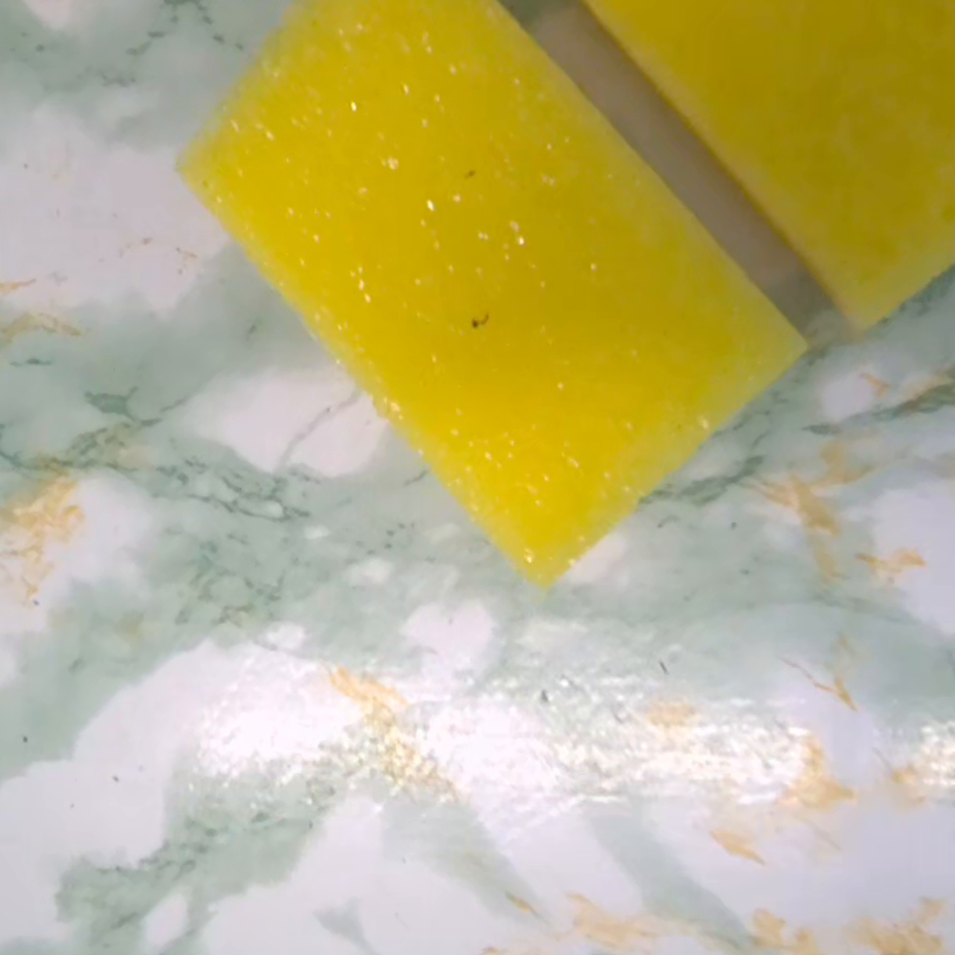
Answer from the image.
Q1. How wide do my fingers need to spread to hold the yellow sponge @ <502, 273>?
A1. It measures about 0.066 m.

